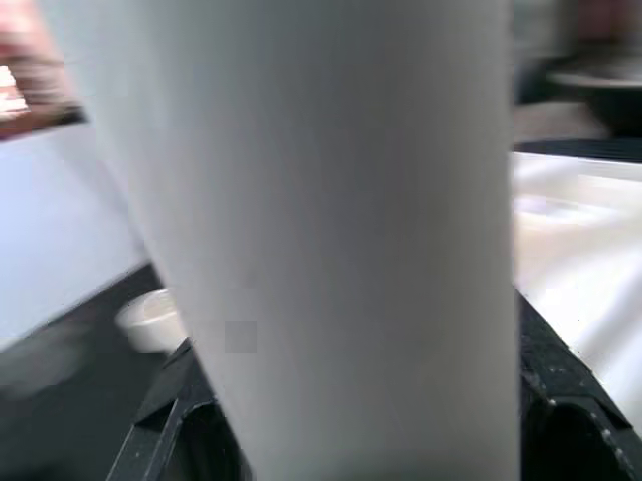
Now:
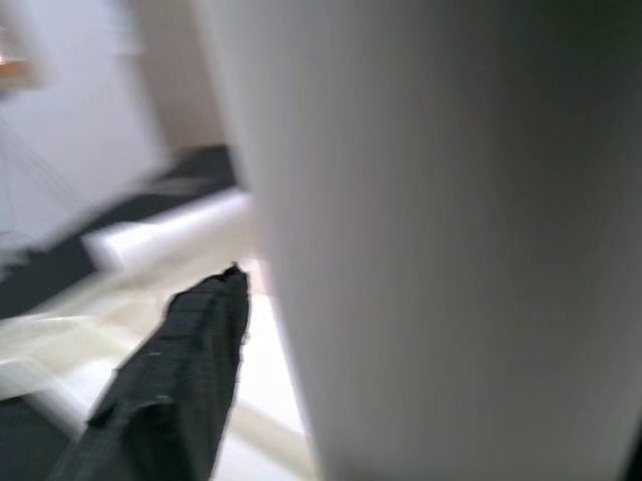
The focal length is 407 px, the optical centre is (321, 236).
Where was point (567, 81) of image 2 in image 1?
out of view
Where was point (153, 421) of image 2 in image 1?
on the gripper
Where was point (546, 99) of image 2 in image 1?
out of view
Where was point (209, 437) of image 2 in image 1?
on the gripper
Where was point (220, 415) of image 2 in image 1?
on the gripper
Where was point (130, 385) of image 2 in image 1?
on the gripper
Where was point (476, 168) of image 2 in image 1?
out of view
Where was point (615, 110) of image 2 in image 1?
out of view
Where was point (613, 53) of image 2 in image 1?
out of view
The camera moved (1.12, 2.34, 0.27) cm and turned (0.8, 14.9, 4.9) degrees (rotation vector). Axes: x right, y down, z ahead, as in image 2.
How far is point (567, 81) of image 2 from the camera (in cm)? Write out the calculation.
Match in image 1: out of view, so can't triangulate
Depth by eye: about 4.2 cm
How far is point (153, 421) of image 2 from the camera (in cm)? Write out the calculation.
Match in image 1: it moves with the camera, so can't triangulate
Depth by eye: about 5.9 cm
